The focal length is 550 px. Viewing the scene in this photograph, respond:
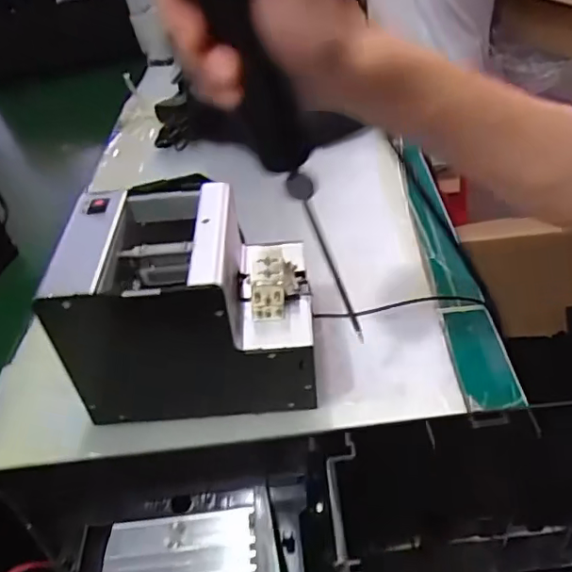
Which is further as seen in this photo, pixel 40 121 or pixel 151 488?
pixel 40 121

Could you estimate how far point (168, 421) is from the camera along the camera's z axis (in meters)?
0.437

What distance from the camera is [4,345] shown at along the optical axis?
56.3 cm

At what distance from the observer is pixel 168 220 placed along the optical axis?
1.470 ft

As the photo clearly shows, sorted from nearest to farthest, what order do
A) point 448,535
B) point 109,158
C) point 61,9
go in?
point 448,535
point 109,158
point 61,9

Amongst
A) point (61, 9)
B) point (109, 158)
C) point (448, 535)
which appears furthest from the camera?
point (61, 9)

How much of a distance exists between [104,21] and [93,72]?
0.109m

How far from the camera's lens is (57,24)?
121.4 centimetres

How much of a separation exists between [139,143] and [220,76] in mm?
571

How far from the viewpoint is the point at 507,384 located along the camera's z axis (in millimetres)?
443

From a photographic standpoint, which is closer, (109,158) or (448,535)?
(448,535)

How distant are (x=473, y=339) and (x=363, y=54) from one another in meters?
0.295

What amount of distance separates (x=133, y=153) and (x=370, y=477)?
607mm

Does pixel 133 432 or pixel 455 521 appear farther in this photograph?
pixel 133 432

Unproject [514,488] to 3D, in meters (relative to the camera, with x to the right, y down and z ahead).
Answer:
(0.142, 0.126, 0.342)

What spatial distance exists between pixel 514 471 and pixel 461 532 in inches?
1.97

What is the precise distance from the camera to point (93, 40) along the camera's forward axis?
1206 millimetres

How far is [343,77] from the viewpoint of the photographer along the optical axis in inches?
10.43

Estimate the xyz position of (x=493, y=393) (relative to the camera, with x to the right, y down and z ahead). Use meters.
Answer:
(0.166, 0.086, 0.441)

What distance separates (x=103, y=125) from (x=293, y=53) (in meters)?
1.068

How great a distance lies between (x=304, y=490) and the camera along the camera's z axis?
284 mm

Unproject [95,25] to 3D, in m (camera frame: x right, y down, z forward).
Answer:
(-0.418, -0.571, 1.198)

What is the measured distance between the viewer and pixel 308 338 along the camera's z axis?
0.396 m
